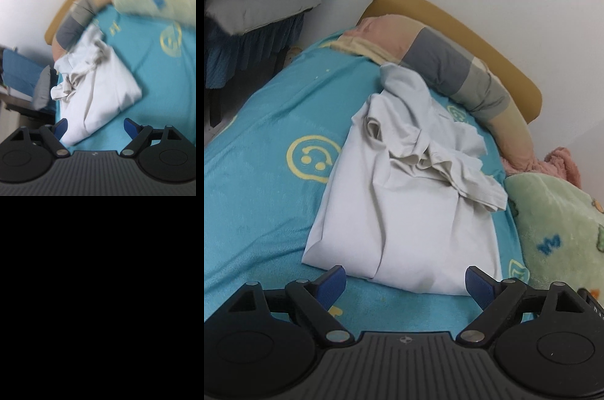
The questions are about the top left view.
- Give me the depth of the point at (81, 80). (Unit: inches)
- 12.5 in from the camera.
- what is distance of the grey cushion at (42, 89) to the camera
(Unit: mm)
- Around 833 mm.
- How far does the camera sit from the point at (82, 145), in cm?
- Somewhere near 28.9 cm.
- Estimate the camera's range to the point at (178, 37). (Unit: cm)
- Around 15.3 cm.
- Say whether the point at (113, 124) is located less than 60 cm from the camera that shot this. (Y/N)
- Y
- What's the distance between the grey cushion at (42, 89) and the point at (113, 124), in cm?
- I'd say 78.1 cm.
